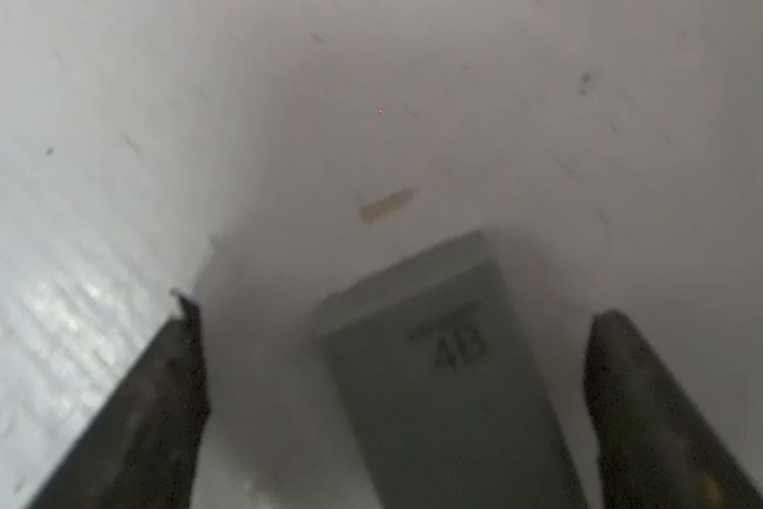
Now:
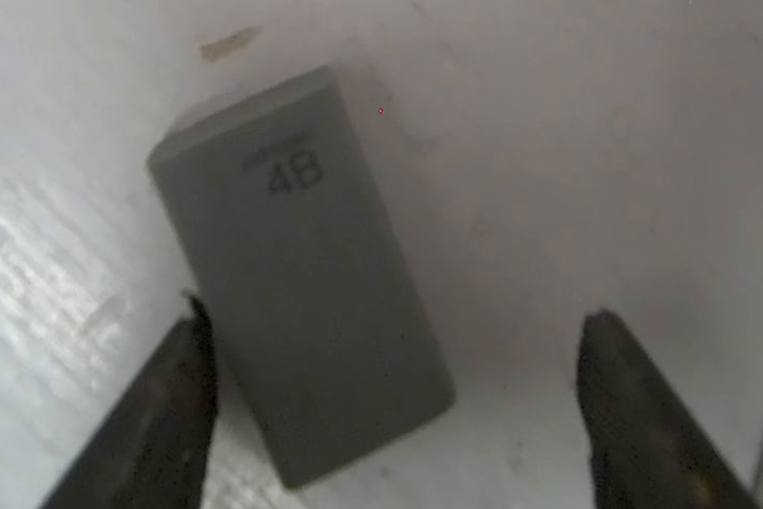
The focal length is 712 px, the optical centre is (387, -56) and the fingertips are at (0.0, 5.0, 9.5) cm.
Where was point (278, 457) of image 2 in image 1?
out of view
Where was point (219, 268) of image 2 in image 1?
[386, 446]
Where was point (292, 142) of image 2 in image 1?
[457, 316]
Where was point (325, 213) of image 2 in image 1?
[488, 389]
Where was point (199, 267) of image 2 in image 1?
[365, 439]
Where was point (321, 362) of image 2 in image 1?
out of view
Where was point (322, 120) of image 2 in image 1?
[484, 295]
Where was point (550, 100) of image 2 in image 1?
[703, 267]
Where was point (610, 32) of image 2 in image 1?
out of view
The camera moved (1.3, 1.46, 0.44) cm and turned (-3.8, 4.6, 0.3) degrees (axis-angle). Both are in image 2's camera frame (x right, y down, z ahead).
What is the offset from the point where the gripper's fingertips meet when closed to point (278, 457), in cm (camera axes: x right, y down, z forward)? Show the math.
Same point in image 1: out of view, so can't triangulate
Estimated depth: about 8.9 cm
Right of the camera: about -1.4 cm
Down from the camera: about 6.0 cm
From the fingertips = (right, down, depth) - fingertips = (-1.4, 6.0, 8.9) - (0.0, 5.0, 9.5) = (-1.4, 1.0, -0.6) cm
Would the fingertips close on that exact spot? yes
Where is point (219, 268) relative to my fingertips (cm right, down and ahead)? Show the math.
Same point in image 1: (386, 446)
Lens distortion: small
Corrected for the turn = (386, 446) rotated by (3.8, -4.6, -0.3) degrees = (332, 380)
Shift in x = 332 - 219 = 113 px
Pixels from centre = 332 - 387 = -55 px
Depth = (focal length * move right - pixels from centre * move ahead) / shift = (712 * 1.3 - (-55) * 0.44) / 113 = (925.6 - (-24.2)) / 113 = 949.8 / 113 = 8.4 cm
Right of the camera: about -2.0 cm
Down from the camera: about 3.6 cm
From the fingertips = (right, down, depth) - fingertips = (-2.0, 3.6, 8.4) - (0.0, 5.0, 9.5) = (-2.0, -1.4, -1.1) cm
Would the fingertips close on that exact spot? no
